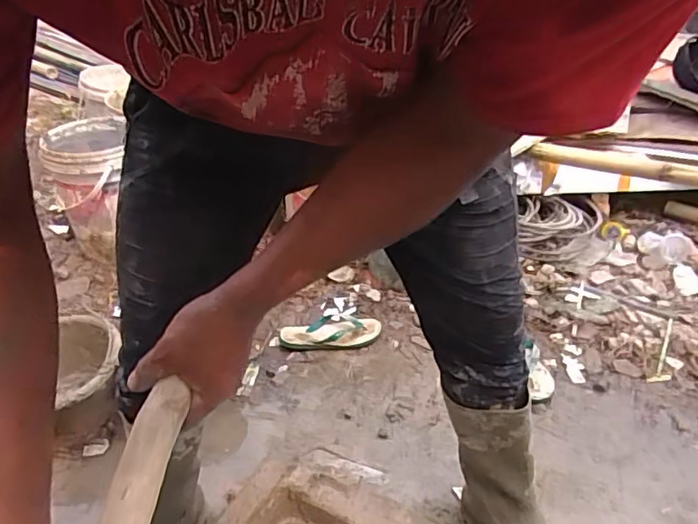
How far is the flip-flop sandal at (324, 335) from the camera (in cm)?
146.2
